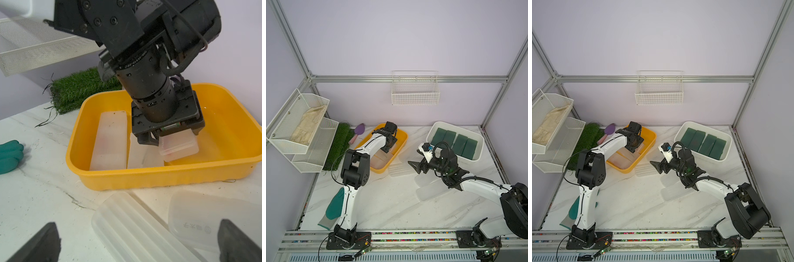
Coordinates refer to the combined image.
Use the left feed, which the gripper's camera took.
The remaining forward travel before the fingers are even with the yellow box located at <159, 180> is 18.2 centimetres.
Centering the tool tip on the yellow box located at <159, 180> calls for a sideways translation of 4.0 centimetres to the right.
